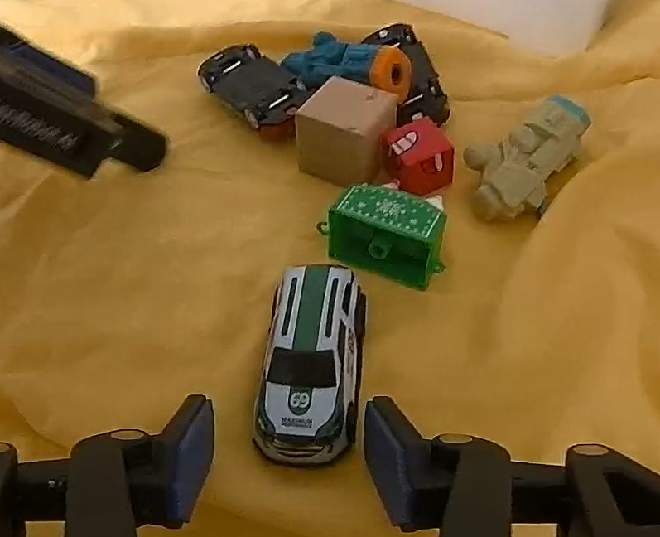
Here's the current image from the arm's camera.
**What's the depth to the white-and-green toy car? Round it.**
About 17 cm.

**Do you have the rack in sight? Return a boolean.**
False

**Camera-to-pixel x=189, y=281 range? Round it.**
About 21 cm.

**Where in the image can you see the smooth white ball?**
I can't tell, because I don't see any smooth white ball.

